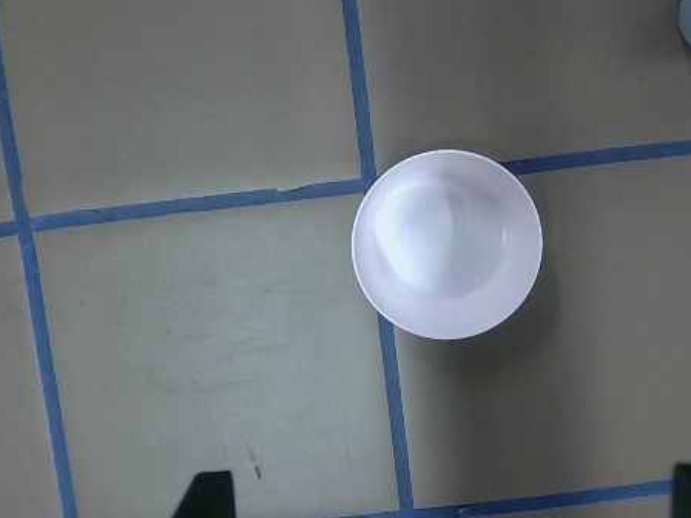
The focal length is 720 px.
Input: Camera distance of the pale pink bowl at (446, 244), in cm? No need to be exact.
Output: The distance between the lens and the pale pink bowl at (446, 244) is 49 centimetres.
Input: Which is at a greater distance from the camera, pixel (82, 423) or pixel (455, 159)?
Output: Of the pair pixel (82, 423) and pixel (455, 159), the one farther out is pixel (82, 423).
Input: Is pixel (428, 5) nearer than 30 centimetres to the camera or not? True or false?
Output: false
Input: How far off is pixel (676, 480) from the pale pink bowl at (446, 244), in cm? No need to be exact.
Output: Measured in 3D, the distance from the pale pink bowl at (446, 244) to pixel (676, 480) is 35 centimetres.
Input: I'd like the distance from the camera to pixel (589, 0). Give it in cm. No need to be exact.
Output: Pixel (589, 0) lies at roughly 46 centimetres from the camera.
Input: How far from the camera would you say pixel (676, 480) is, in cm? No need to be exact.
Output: Looking through the camera, pixel (676, 480) is about 14 centimetres away.
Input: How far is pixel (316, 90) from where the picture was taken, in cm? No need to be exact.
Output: The distance between the lens and pixel (316, 90) is 48 centimetres.
